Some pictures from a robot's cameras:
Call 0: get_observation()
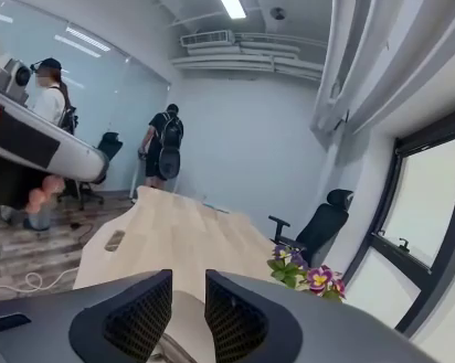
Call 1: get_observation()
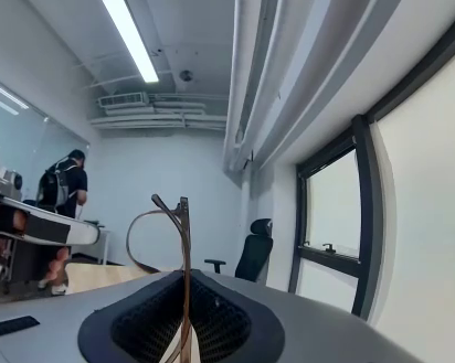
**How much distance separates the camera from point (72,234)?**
0.11 m from the camera.

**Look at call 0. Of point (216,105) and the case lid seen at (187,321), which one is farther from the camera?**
It's point (216,105).

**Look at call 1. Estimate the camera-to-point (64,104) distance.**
Roughly 1.81 m.

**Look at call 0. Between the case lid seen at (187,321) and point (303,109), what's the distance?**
Straight line: 2.95 m.

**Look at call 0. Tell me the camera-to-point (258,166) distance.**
2.72 m from the camera.

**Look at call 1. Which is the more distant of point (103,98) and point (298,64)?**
Point (103,98) is further.

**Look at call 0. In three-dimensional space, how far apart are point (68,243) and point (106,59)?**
2.60 m or so.

